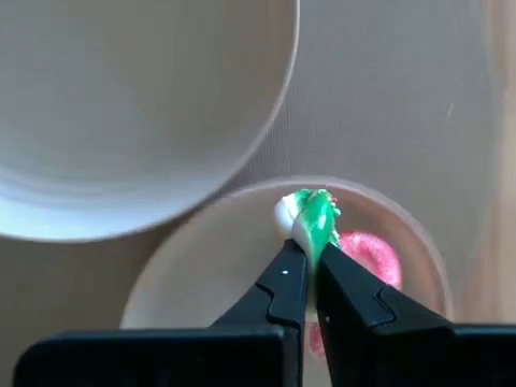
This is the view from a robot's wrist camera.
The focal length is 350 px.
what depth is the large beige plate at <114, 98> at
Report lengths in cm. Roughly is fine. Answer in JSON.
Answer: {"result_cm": 16}
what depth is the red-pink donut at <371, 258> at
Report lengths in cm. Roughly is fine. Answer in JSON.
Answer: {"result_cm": 18}
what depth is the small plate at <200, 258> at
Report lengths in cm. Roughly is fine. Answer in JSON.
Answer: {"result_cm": 18}
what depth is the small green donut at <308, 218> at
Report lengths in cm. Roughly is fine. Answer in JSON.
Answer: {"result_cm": 10}
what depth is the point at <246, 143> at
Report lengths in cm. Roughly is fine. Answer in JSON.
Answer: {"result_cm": 16}
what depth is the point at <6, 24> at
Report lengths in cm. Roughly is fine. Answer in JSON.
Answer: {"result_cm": 15}
